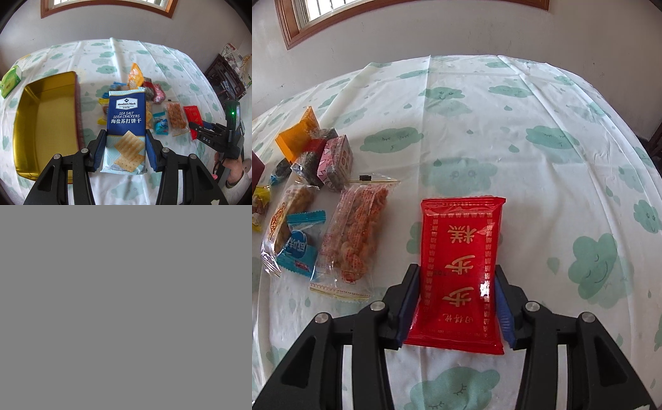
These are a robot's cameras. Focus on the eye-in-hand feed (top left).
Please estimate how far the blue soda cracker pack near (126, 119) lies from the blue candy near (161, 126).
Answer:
Approximately 11.5 centimetres
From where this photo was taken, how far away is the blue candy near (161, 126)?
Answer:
Approximately 19.6 centimetres
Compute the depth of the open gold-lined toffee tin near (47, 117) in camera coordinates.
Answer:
Approximately 18.2 centimetres
